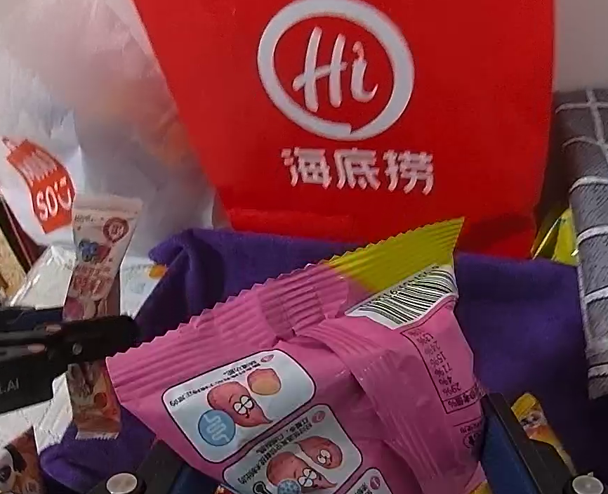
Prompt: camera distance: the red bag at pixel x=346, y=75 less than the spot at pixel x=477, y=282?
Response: yes

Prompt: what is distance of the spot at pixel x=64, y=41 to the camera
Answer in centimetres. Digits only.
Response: 25

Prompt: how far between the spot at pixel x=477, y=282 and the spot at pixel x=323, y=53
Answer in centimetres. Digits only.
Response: 16

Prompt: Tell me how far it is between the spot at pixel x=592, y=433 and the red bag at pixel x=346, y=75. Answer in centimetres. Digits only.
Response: 23

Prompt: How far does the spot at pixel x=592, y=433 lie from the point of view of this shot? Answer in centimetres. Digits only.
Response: 17

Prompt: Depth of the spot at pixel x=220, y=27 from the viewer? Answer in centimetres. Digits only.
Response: 21

